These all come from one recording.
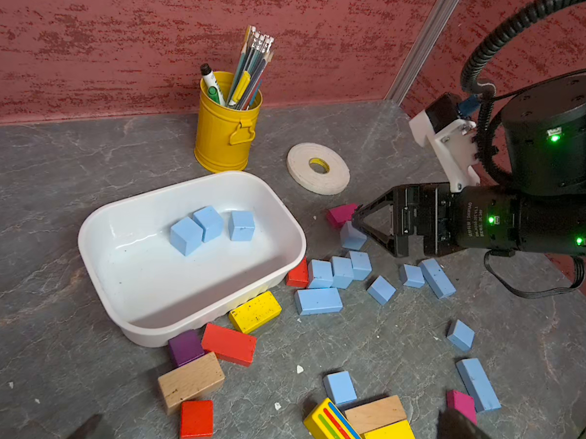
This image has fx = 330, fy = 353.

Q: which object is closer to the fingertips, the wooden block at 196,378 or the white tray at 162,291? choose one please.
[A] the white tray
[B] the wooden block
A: B
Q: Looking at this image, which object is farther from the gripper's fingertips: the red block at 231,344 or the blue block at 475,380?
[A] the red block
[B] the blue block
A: B
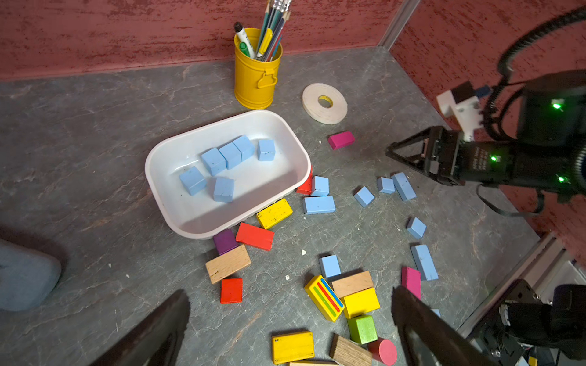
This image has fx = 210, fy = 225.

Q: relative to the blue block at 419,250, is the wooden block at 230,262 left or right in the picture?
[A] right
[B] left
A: B
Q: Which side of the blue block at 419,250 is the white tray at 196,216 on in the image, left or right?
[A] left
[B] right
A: A
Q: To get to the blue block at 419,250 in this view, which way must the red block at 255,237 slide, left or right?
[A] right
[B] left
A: A
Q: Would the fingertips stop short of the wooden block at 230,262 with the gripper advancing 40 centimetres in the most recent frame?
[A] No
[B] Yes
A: A
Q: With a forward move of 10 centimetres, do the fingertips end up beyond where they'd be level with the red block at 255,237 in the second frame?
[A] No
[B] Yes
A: A
